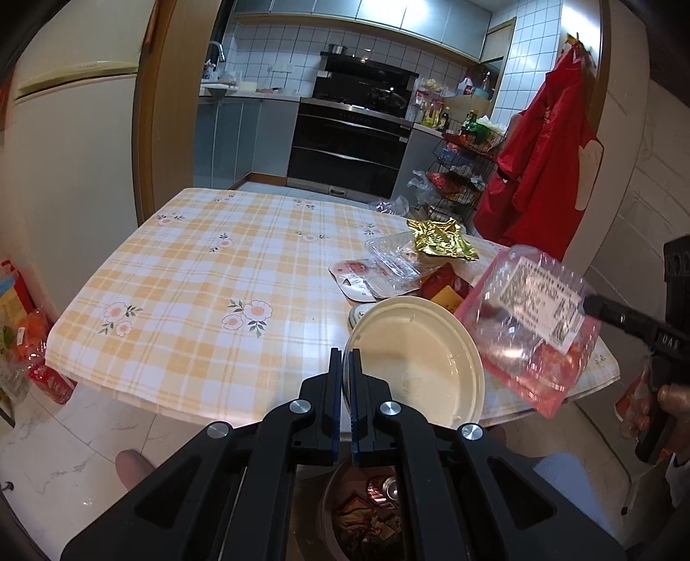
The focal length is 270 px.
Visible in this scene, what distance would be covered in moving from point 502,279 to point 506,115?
1717mm

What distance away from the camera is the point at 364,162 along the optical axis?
6.510 ft

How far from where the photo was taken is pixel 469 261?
439mm

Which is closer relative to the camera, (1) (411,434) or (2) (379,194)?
(1) (411,434)

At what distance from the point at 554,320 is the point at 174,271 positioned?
0.479 metres

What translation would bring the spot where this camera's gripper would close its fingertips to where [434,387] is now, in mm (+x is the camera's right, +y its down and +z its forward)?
(51, 22, 4)

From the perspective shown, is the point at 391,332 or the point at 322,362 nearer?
the point at 391,332

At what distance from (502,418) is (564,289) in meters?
0.208

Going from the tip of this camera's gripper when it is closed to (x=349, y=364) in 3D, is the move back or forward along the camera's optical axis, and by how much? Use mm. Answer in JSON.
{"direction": "back", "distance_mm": 19}

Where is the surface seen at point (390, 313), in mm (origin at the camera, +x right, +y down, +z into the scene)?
(26, 15, 148)

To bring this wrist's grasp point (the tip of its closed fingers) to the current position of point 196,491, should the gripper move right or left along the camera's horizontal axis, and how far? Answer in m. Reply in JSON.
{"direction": "left", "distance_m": 0.034}

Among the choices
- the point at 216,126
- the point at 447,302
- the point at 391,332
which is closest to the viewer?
the point at 391,332

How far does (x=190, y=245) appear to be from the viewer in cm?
41.2

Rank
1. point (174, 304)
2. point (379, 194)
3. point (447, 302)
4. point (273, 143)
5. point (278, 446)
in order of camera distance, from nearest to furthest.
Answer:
point (278, 446) → point (174, 304) → point (447, 302) → point (273, 143) → point (379, 194)

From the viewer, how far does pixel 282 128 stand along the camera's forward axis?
1.805m

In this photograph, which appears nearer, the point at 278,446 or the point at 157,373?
the point at 278,446

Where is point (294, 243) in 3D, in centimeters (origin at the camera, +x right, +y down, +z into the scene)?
(-9.2, -8.2, 49.0)

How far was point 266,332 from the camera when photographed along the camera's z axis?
12.29 inches

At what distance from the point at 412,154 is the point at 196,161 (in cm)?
157.0

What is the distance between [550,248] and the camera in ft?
2.421

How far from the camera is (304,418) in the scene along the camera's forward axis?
2.92 inches

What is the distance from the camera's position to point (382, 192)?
214.2cm

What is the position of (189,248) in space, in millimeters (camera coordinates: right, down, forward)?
(-269, -66, 405)

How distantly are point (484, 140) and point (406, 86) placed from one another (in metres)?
1.162

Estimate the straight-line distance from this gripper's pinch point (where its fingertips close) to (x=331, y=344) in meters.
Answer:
0.196

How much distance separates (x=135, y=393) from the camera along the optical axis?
0.648 ft

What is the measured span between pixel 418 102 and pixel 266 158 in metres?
1.476
